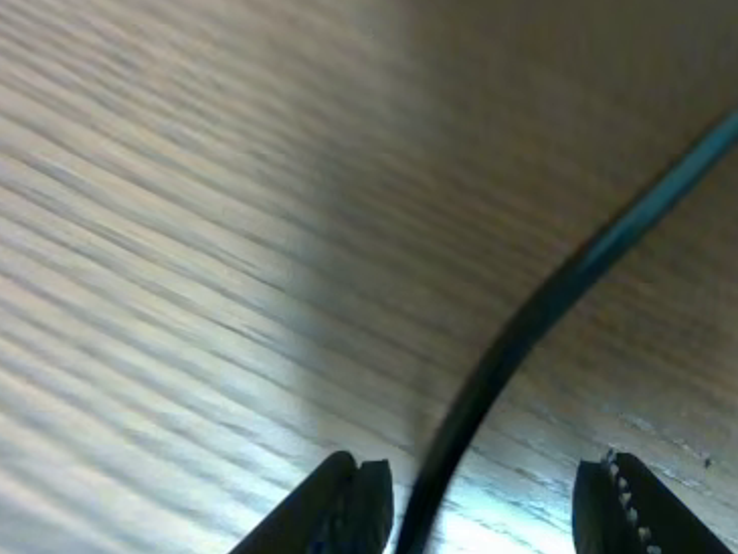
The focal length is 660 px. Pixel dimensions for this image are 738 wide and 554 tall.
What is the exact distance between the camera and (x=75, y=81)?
0.432ft

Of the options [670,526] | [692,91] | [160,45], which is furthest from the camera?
[160,45]

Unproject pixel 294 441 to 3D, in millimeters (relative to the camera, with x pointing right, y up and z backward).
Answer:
(-13, -31, -127)

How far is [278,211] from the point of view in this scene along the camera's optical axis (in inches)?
4.91

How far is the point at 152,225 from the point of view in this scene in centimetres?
13.0

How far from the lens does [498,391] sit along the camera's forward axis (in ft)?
0.387

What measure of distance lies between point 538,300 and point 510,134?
30 mm

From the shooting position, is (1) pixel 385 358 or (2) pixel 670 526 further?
(1) pixel 385 358

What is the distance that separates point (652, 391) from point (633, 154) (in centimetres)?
4.3

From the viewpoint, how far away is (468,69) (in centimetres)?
11.6

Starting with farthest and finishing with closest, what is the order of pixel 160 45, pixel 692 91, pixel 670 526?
pixel 160 45 → pixel 692 91 → pixel 670 526

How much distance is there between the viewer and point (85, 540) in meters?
0.137

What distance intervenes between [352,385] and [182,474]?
0.121 ft

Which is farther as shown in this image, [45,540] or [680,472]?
[45,540]

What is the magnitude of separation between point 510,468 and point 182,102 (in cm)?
9.0

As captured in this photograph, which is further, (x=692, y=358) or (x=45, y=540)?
(x=45, y=540)

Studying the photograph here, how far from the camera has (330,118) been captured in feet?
0.399

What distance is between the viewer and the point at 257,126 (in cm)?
12.5

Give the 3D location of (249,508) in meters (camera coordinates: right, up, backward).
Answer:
(-0.022, -0.043, -0.129)

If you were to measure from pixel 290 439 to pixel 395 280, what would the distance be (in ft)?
0.118

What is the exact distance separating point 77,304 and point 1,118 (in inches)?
1.49

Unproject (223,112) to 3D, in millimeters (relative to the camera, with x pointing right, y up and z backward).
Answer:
(-26, 30, -126)

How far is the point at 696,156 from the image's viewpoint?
0.354ft
